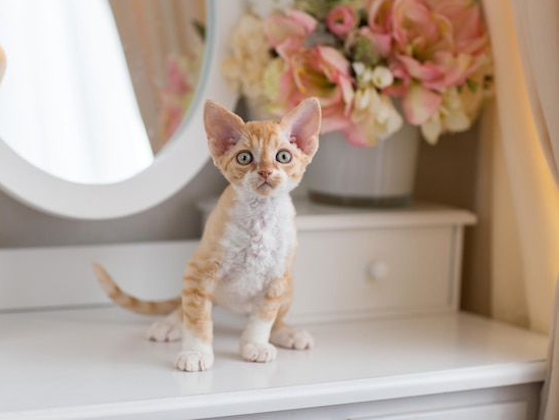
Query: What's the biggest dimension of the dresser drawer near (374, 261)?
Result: About 0.28 meters
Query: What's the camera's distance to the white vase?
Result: About 1.48 meters
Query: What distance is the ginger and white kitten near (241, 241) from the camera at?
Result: About 1.23 meters
